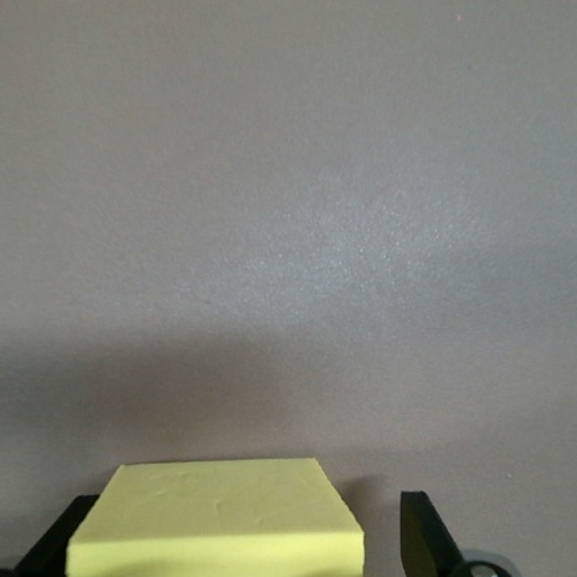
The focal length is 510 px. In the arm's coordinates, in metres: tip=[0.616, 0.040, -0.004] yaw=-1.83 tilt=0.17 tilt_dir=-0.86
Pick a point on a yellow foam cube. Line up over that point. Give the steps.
Yellow foam cube: at (215, 546)
Going straight down, the gripper lands at: (252, 503)
Gap right in the picture ≈ -0.010 m
Gap up in the picture ≈ 0.011 m (as if seen from straight overhead; perspective puts the point's pixel below the landing spot)
Picture right, in the arm's axes = (cos(yaw), sin(yaw)) = (cos(-1.83), sin(-1.83)) = (-0.256, -0.967)
Picture up, in the arm's axes = (-sin(yaw), cos(yaw)) = (0.967, -0.256)
Move = gap right × picture right + gap up × picture up = -0.010 × (-0.256, -0.967) + 0.011 × (0.967, -0.256) = (0.013, 0.007) m
Target = tip + move = (0.616, 0.040) + (0.013, 0.007) = (0.629, 0.047) m
Length of the move = √(0.013² + 0.007²) = 0.015 m
Lined up already (within 0.02 m)? 0.015 < 0.02, so yes
